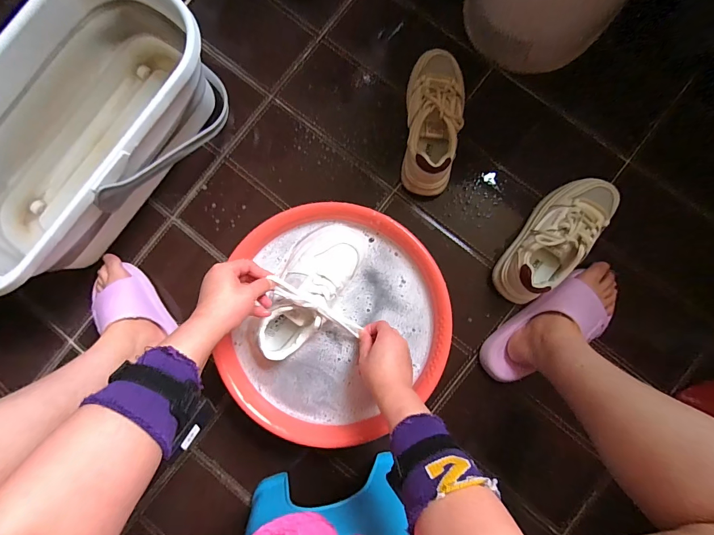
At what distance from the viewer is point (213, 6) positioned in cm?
72.6

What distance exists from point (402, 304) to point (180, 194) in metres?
0.471

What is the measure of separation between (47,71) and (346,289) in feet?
1.943

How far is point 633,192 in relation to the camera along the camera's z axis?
0.781 m

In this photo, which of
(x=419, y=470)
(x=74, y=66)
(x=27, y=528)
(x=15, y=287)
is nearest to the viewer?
(x=27, y=528)

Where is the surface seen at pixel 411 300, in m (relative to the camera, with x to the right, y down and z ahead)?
(0.087, 0.052, 0.577)

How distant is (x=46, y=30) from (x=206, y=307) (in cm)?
51.9

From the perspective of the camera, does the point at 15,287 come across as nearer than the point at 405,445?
No

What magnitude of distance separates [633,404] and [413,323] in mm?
283

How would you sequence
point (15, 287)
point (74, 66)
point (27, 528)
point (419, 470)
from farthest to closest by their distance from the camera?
point (74, 66) > point (15, 287) > point (419, 470) > point (27, 528)

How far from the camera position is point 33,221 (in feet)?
2.156

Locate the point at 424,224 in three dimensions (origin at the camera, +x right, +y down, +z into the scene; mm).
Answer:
(127, -82, 683)

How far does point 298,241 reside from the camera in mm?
588

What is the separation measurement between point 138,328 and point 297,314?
27.9 centimetres

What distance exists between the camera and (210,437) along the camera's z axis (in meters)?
0.672

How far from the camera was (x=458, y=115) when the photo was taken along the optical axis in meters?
0.602

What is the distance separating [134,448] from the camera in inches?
11.65

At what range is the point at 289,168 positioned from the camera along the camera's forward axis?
69.4 centimetres

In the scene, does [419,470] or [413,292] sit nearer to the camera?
[419,470]

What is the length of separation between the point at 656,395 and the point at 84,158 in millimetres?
955

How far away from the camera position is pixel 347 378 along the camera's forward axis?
57.5 centimetres

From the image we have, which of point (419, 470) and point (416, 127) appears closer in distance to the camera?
point (419, 470)

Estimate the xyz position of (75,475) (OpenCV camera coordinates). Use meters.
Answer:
(-0.204, 0.151, 0.263)
